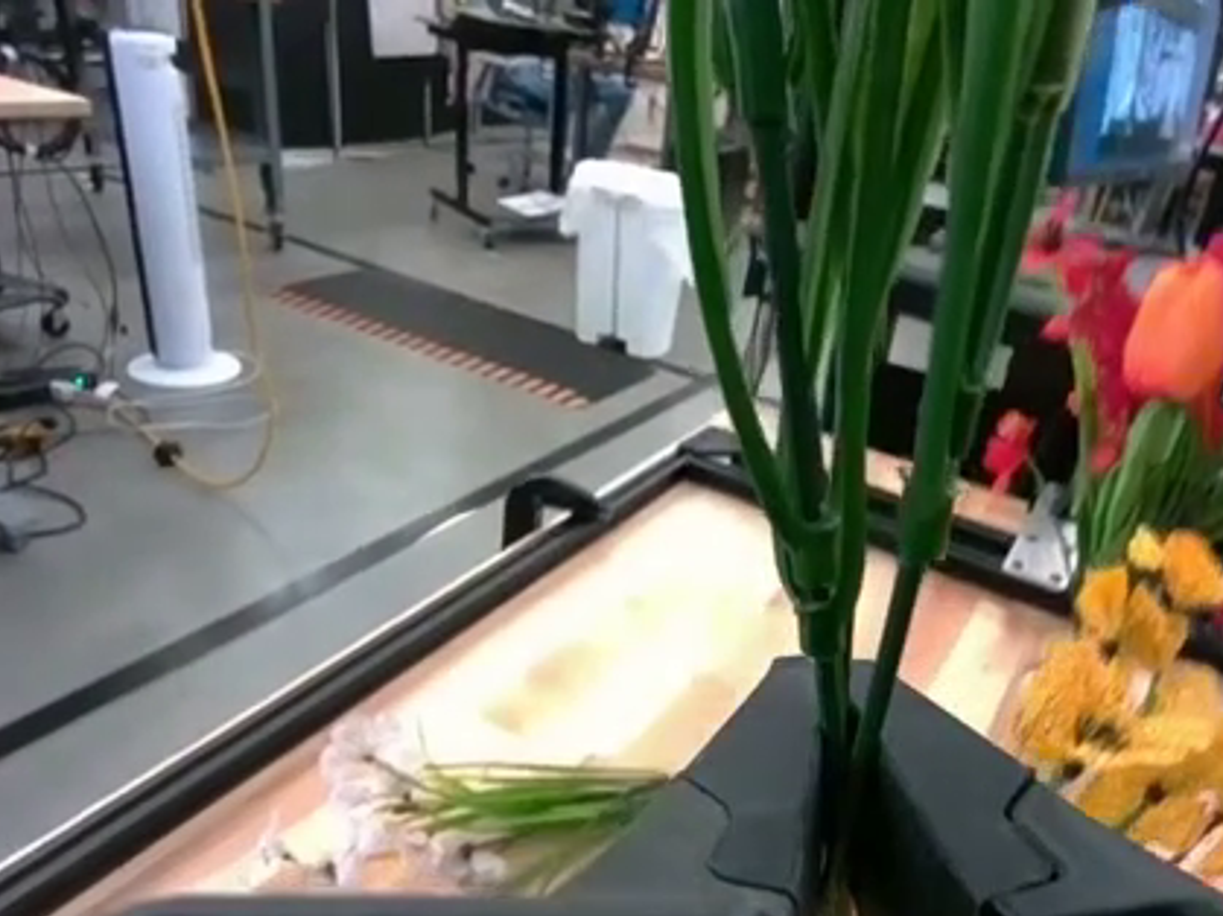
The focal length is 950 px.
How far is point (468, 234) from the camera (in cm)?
433.6
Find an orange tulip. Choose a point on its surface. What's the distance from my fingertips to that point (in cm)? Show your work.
Where the fingertips would meet: pixel (831, 699), depth: about 11.0 cm
Orange tulip: pixel (1180, 339), depth: about 30.2 cm
Forward = object depth - fingertip depth = 30.2 - 11.0 = 19.2 cm
Right of the fingertips: about 13.0 cm
Down from the fingertips: about -8.1 cm
Straight-line distance = sqrt(forward^2 + right^2 + down^2) = sqrt(19.2^2 + 13.0^2 + (-8.1)^2) = 24.6 cm
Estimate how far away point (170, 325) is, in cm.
268.6
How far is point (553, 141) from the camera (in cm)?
443.1
